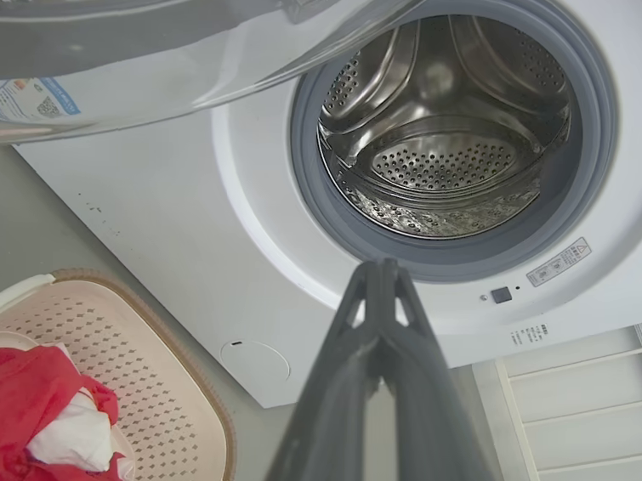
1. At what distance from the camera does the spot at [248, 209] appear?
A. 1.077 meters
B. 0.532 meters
B.
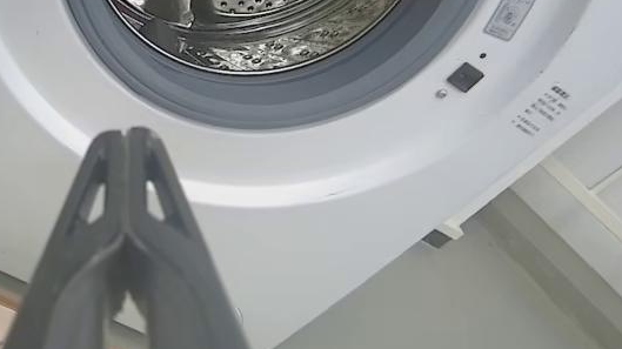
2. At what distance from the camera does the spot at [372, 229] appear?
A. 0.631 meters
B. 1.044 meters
A.
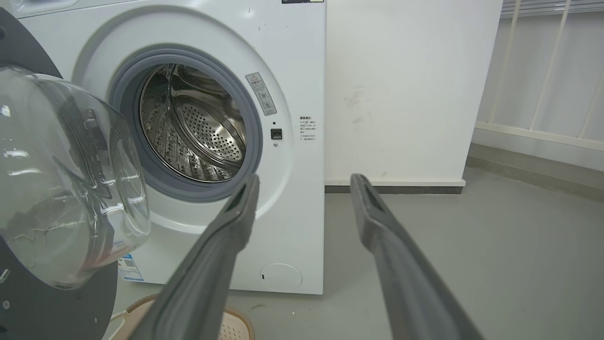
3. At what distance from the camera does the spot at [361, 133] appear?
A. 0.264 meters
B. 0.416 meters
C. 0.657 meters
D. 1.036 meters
D.
